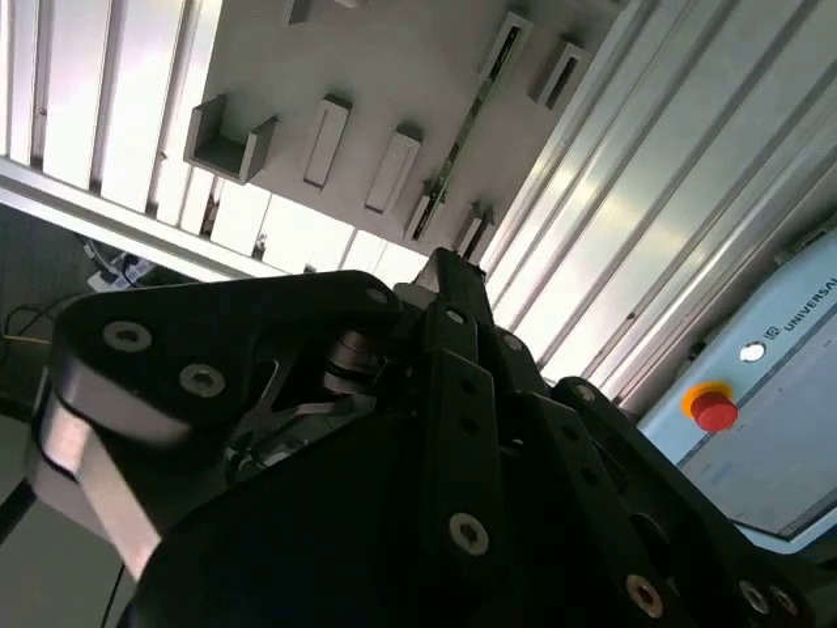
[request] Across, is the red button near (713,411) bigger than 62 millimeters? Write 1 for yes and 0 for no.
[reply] 0
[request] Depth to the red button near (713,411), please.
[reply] around 36.9 centimeters
